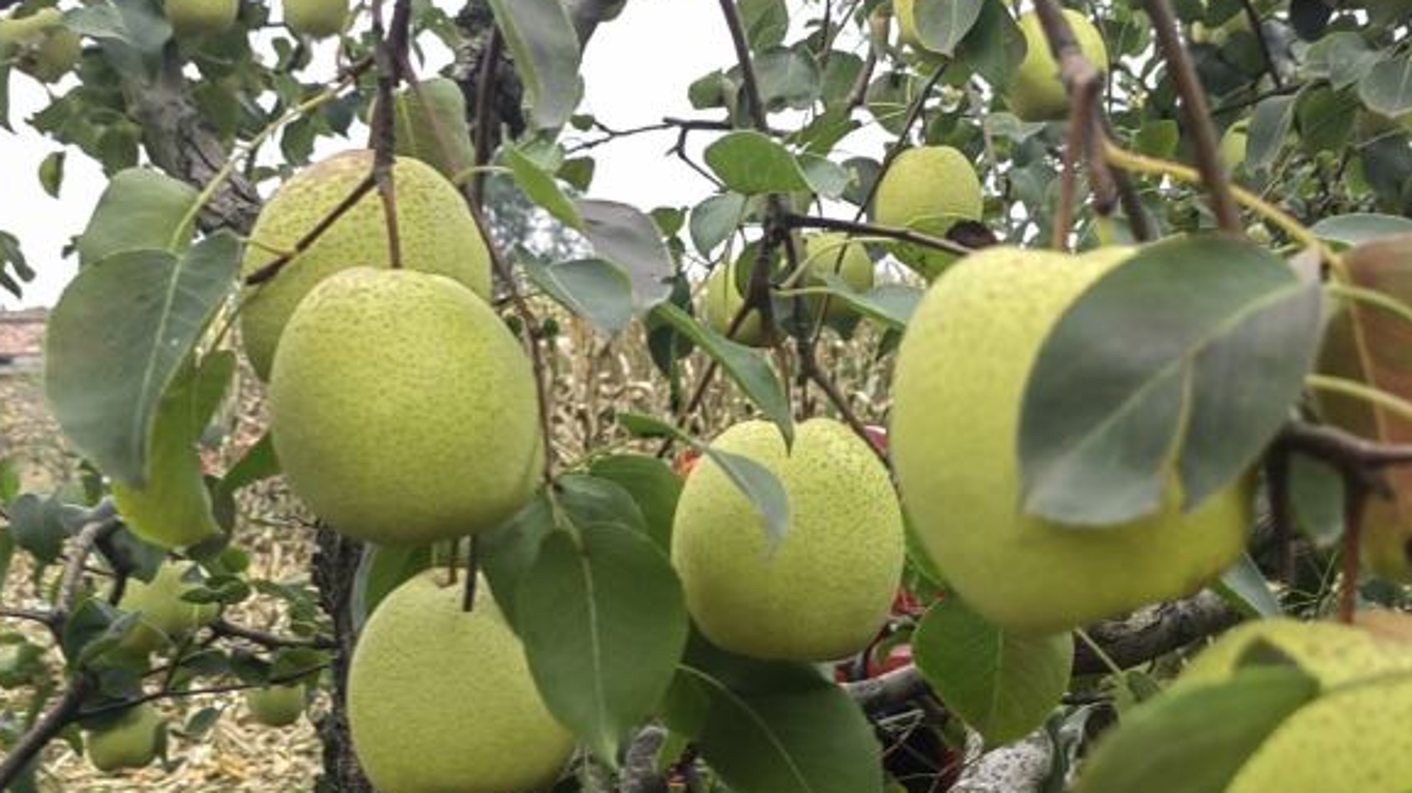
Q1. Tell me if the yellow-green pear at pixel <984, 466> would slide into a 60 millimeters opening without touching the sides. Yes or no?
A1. No

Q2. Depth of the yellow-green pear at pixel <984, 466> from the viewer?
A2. 537 millimeters

